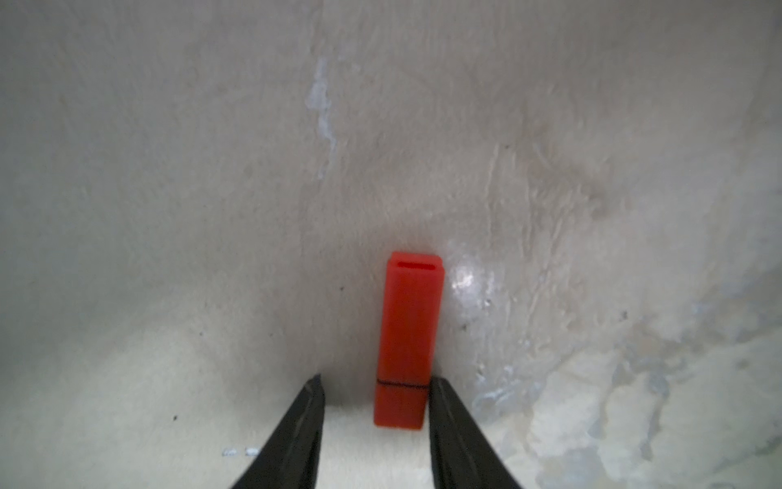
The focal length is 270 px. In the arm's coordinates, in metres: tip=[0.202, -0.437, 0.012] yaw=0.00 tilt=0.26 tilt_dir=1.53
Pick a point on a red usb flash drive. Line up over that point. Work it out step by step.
Red usb flash drive: pixel (408, 338)
Spot straight below the gripper: (380, 392)
Error right in the picture ≈ 0.008 m
Error up in the picture ≈ 0.025 m
Picture right, in the arm's axes = (cos(yaw), sin(yaw)) = (cos(0.00), sin(0.00)) = (1.000, 0.000)
Picture up, in the arm's axes = (-sin(yaw), cos(yaw)) = (0.000, 1.000)
Move = error right * picture right + error up * picture up = 0.008 * (1.000, 0.000) + 0.025 * (0.000, 1.000) = (0.008, 0.025) m
Goal = tip + move = (0.202, -0.437) + (0.008, 0.025) = (0.210, -0.412) m
Length of the move = sqrt(0.008^2 + 0.025^2) = 0.026 m
Already lined up (within 0.02 m)? 0.026 >= 0.02, so no
